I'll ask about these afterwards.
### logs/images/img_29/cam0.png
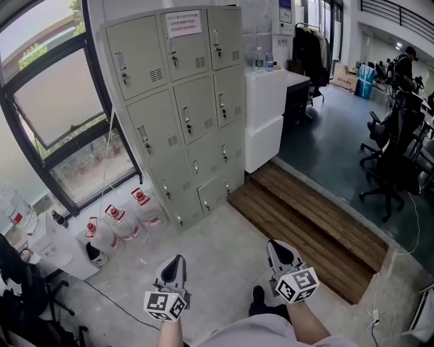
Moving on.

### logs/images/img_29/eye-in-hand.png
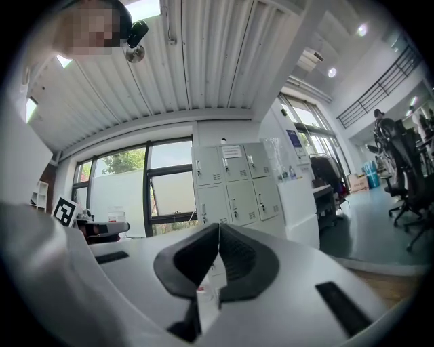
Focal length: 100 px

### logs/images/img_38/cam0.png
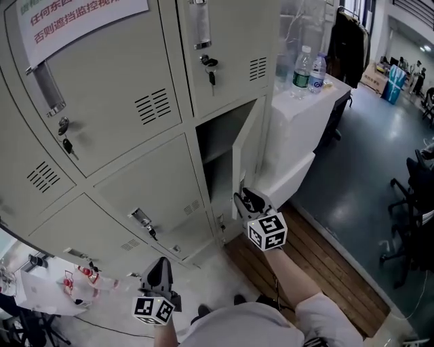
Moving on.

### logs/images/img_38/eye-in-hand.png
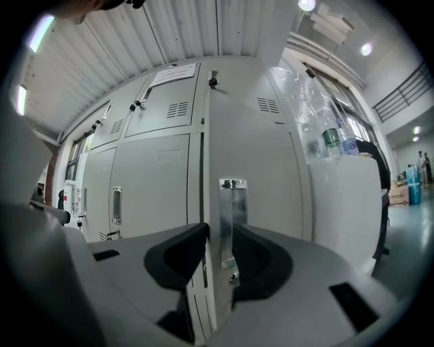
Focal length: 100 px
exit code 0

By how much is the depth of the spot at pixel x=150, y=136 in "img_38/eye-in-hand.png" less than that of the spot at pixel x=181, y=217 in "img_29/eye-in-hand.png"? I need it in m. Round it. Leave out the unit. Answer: 1.3
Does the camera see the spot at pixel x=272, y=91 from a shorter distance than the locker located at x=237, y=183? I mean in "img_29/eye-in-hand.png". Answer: no
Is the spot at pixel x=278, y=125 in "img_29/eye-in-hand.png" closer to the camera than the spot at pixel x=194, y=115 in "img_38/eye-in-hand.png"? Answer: no
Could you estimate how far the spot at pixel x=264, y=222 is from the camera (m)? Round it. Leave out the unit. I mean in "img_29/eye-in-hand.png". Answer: 0.9
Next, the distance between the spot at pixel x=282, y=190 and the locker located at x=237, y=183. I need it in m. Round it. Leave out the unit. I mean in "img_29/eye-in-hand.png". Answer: 0.5
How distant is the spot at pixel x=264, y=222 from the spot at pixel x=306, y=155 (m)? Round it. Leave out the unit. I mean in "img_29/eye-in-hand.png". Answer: 1.9
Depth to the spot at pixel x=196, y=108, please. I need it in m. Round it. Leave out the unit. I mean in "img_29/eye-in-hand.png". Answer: 1.7
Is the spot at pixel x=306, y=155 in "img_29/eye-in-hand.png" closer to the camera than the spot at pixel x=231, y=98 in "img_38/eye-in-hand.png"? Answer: no
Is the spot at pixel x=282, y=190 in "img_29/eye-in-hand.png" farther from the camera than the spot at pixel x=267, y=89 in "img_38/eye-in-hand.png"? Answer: yes
